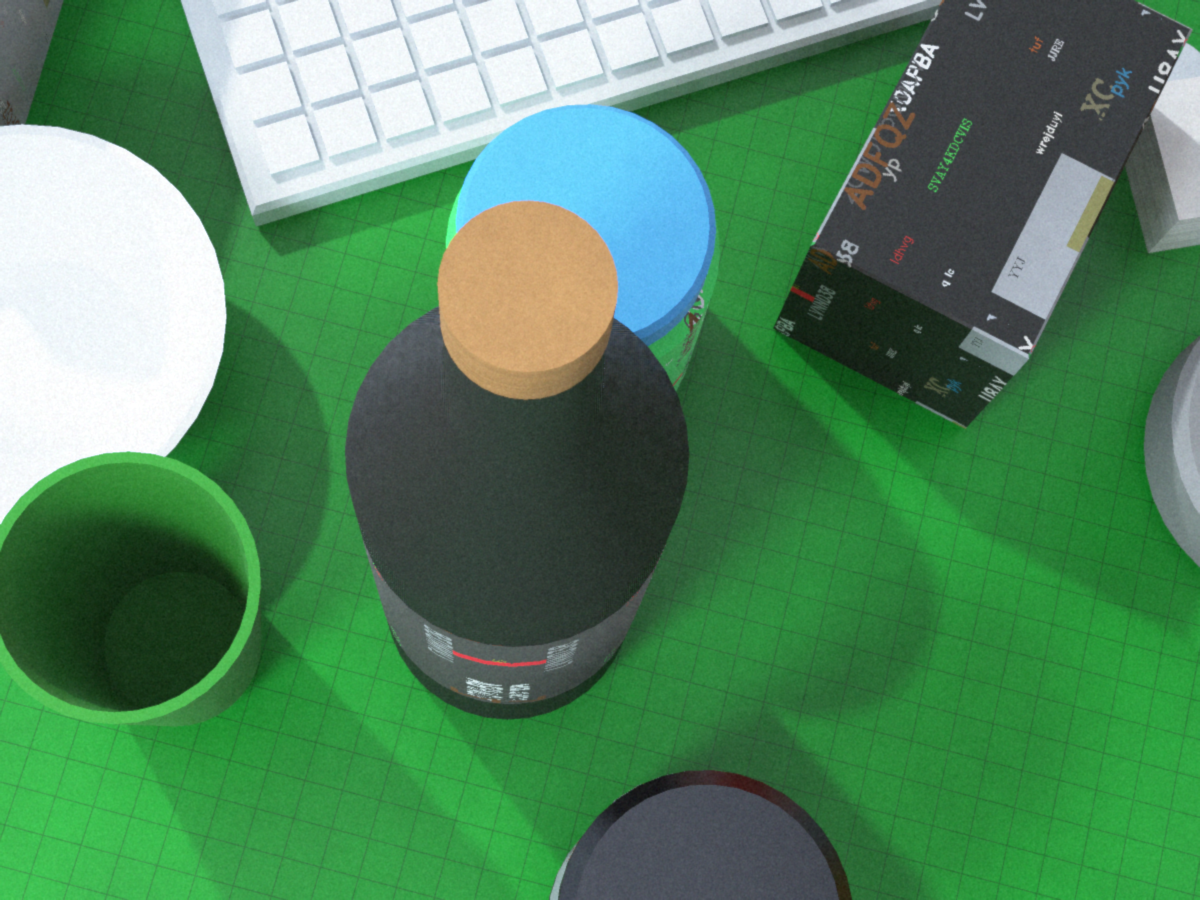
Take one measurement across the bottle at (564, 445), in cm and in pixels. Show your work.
Actual size: about 7.5 cm
Endpoints: (354, 508), (682, 411)
Apparent size = sqrt((682 - 354)^2 + (508 - 411)^2) = 342 px
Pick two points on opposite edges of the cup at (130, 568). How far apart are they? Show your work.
Actual size: about 7.1 cm
Endpoints: (130, 451), (130, 724)
Apparent size = 724 - 451 = 273 px
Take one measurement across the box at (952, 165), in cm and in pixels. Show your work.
Actual size: about 6.9 cm
Endpoints: (874, 126), (1090, 234)
Apparent size = sqrt((1090 - 874)^2 + (234 - 126)^2) = 241 px
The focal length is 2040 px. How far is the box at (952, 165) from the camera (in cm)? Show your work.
Distance = focal length * actual size / apparent size = 2040 * 6.9 / 241 = 58.4 cm
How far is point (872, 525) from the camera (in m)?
0.643
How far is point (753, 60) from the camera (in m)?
0.666
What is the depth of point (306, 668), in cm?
62.3
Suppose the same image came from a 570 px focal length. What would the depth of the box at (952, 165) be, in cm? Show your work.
Distance = focal length * actual size / apparent size = 570 * 6.9 / 241 = 16.3 cm
